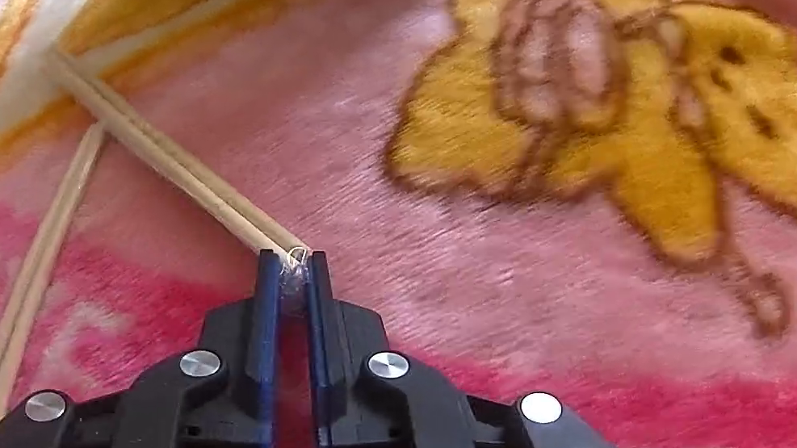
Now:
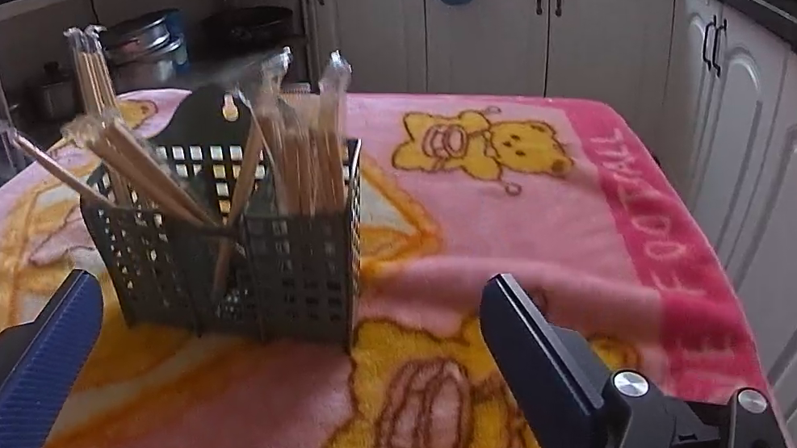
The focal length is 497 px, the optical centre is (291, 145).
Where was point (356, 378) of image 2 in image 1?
[458, 1]
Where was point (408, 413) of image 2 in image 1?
[534, 40]
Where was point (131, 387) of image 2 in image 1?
[152, 35]
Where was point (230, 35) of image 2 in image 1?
out of view
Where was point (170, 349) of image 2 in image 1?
out of view
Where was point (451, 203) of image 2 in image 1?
out of view
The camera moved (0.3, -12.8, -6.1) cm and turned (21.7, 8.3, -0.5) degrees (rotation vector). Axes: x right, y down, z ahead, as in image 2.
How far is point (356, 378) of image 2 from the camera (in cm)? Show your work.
Match in image 1: (458, 1)
Lens distortion: too large to triangulate
Estimated depth ~ 28.7 cm
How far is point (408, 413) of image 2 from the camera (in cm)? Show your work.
Match in image 1: (534, 40)
Lens distortion: too large to triangulate
Estimated depth ~ 25.8 cm
